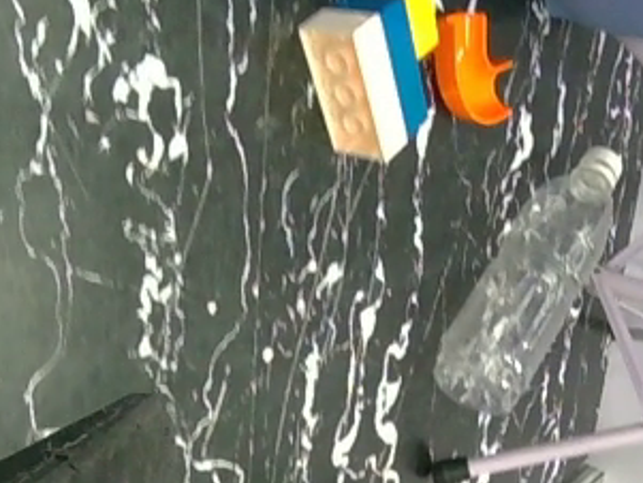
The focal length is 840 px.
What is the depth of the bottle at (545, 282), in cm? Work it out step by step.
Actual size ~ 5.9 cm
Edges: (498, 255), (576, 300)
Size in the image = sqrt((576 - 498)**2 + (300 - 255)**2) = 90 px
Distance from the camera = focal length * actual size / size in the image = 840 * 5.9 / 90 = 55.1 cm
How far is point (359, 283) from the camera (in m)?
0.455
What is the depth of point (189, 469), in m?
0.381
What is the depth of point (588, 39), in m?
0.616
